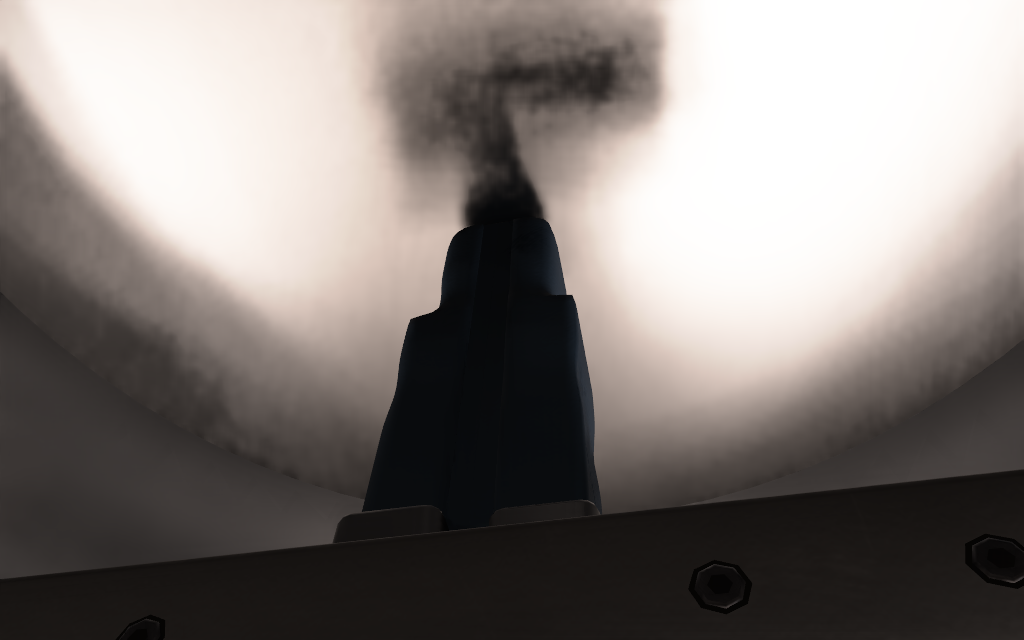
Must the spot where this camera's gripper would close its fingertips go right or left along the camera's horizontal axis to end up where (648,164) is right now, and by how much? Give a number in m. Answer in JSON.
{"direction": "right", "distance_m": 0.026}

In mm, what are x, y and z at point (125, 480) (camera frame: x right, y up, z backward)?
(-88, -37, -174)

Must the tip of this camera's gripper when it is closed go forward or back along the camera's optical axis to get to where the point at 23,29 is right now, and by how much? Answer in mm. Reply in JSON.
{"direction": "back", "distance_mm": 20}

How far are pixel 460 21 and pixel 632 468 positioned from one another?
11.4cm

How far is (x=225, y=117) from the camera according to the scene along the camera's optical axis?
142 mm

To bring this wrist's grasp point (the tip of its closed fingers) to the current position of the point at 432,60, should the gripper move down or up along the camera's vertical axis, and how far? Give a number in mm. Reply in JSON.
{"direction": "up", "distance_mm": 34}

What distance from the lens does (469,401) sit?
0.348 feet

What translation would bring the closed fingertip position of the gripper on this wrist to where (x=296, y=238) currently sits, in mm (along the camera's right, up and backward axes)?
(-44, 5, -3)

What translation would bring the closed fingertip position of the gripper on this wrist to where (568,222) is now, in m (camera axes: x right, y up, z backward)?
(0.012, 0.008, 0.002)

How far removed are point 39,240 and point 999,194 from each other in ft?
0.629

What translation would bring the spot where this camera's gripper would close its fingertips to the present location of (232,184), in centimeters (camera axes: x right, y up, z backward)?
(-5.4, 1.5, 0.4)

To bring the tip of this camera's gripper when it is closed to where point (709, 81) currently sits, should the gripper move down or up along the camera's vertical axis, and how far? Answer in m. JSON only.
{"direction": "up", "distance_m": 0.031}

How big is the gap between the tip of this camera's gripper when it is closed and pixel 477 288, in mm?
26

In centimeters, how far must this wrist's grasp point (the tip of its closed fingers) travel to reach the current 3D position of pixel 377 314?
3.3

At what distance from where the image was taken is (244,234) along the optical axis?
157 mm

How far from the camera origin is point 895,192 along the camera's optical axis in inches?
5.76

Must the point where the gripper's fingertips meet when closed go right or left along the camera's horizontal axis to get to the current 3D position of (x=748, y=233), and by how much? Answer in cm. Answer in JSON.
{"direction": "right", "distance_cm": 4.8}

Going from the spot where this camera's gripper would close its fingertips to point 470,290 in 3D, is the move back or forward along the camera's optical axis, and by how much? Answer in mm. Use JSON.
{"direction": "back", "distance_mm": 25}

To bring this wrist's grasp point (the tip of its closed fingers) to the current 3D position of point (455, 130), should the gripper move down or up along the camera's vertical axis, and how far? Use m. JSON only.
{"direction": "up", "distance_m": 0.024}
